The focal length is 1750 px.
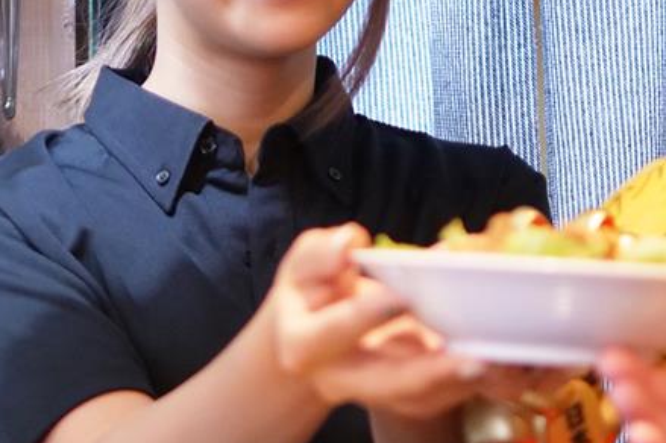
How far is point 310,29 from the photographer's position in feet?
5.65

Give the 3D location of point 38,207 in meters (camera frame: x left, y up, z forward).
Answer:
(0.29, 0.01, 1.73)

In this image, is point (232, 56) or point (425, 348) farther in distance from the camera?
point (232, 56)

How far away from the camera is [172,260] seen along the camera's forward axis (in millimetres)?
1747

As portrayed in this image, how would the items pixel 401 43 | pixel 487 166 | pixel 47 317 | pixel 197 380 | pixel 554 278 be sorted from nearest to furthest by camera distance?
pixel 554 278 → pixel 197 380 → pixel 47 317 → pixel 487 166 → pixel 401 43

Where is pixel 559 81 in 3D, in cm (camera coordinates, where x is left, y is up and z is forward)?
(-33, 21, 254)

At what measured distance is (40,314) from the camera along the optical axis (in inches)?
62.6

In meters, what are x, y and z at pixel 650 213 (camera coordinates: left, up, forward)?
(-0.25, 0.01, 1.35)

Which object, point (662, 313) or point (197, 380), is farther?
point (197, 380)

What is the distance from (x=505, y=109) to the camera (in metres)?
2.57

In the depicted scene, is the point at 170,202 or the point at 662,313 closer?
the point at 662,313

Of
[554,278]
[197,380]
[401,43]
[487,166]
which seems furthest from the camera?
[401,43]

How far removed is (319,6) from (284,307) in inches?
29.7

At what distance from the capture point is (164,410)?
132 centimetres

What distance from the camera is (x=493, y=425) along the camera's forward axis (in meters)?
1.28

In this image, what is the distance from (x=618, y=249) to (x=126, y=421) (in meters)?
0.53

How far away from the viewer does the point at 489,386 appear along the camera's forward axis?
3.50 ft

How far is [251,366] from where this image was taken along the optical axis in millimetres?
1209

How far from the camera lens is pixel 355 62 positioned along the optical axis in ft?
6.42

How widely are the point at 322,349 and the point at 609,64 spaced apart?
62.7 inches

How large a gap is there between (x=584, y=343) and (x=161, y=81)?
970 mm

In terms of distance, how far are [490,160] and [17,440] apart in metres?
0.68

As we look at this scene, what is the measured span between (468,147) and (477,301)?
3.47 feet
